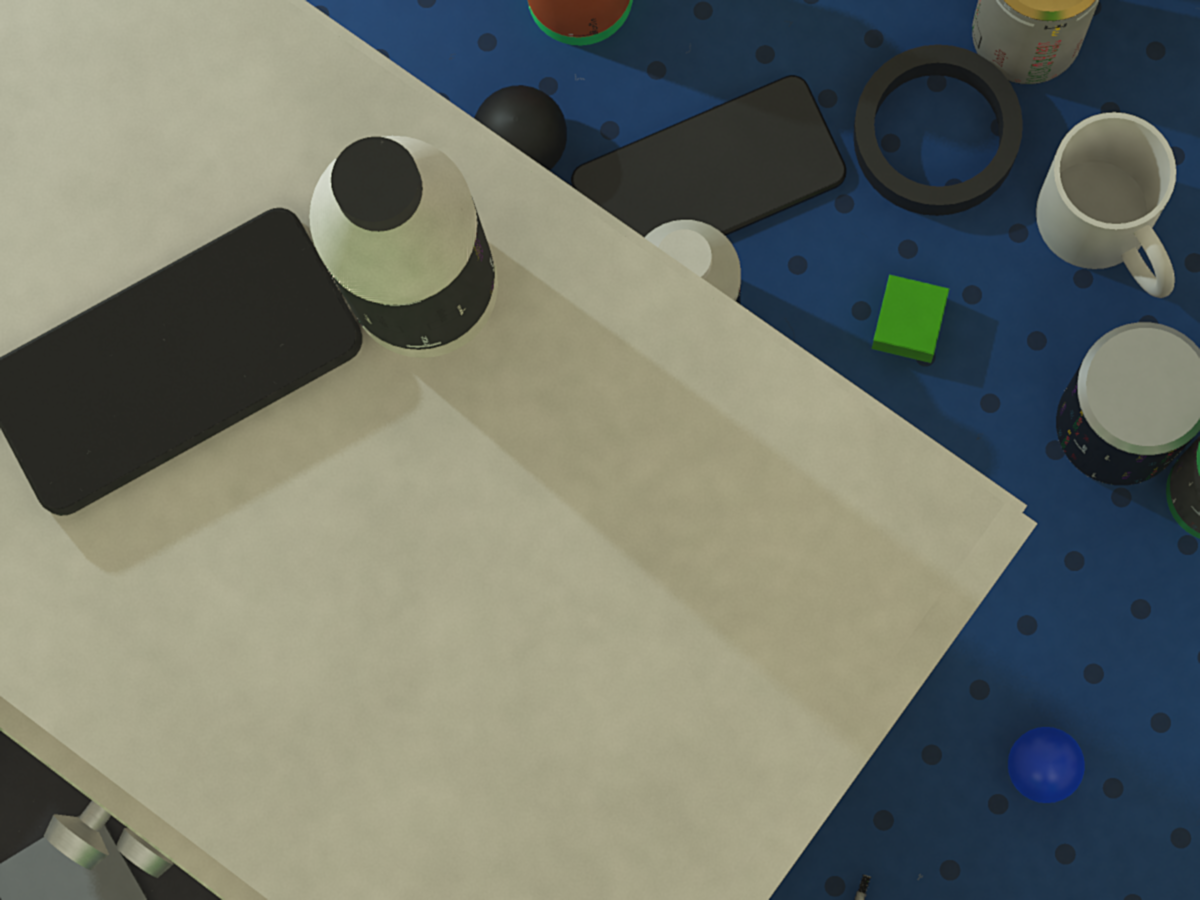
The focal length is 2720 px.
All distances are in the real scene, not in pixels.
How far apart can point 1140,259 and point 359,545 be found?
68.6 centimetres

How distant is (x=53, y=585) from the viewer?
105.6 centimetres

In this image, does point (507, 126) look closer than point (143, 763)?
No

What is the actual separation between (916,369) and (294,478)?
2.060 feet

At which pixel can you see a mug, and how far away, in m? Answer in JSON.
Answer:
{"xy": [1110, 189], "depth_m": 1.614}

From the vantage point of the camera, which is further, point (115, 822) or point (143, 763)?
point (115, 822)

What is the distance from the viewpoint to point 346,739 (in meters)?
1.040

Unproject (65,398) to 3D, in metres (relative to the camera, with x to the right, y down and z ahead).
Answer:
(-0.208, -0.020, 1.060)

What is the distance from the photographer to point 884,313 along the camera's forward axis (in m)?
1.586

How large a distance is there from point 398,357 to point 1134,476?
0.621 meters

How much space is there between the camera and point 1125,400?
4.868ft

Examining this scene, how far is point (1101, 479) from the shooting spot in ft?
5.166

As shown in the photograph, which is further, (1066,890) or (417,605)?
(1066,890)

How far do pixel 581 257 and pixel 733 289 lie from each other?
1.511ft

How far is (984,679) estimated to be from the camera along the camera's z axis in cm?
157.0

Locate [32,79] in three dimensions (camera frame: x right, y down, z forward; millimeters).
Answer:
(-228, -149, 1093)

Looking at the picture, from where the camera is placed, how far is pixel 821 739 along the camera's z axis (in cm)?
103.1

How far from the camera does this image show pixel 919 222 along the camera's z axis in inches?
63.78
